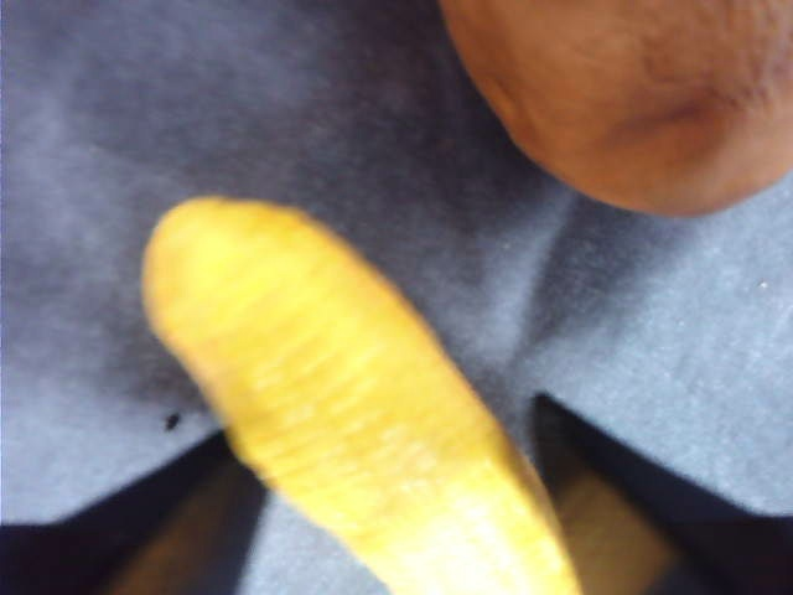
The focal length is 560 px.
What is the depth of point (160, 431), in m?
0.126
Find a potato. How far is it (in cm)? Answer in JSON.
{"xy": [631, 101], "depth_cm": 8.1}
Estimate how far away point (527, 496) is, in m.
0.117
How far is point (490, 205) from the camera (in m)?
0.136
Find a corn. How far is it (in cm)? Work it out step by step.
Location: (348, 423)
Edges: (265, 485), (442, 351)
Size in the image = √((442 - 265)² + (485 - 351)²) = 222 px
Actual size ≈ 4.4 cm
Depth = focal length · actual size / size in the image = 560 · 4.4 / 222 = 11.1 cm
